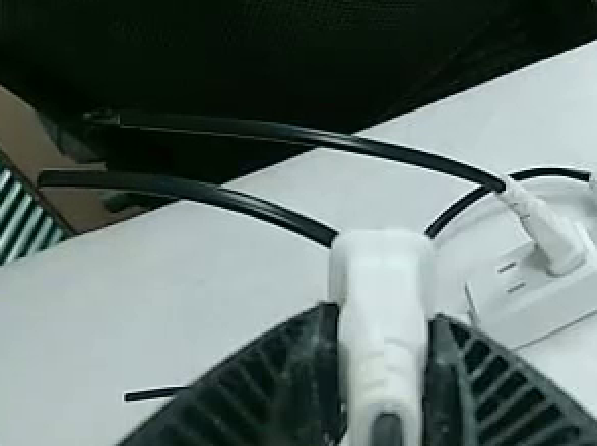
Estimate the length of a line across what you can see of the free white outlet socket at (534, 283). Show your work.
Real span ≈ 3.3 cm
Edge pixels: (518, 247), (556, 330)
Apparent span = sqrt((556 - 518)^2 + (330 - 247)^2) = 91 px
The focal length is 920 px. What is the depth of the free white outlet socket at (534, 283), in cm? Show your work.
Distance from the camera = focal length * real span / apparent span = 920 * 3.3 / 91 = 33.4 cm
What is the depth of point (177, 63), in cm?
64.7
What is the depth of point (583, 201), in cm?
37.2
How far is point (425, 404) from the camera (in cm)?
12.2
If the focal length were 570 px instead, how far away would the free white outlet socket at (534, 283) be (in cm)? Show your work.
Distance from the camera = focal length * real span / apparent span = 570 * 3.3 / 91 = 20.7 cm
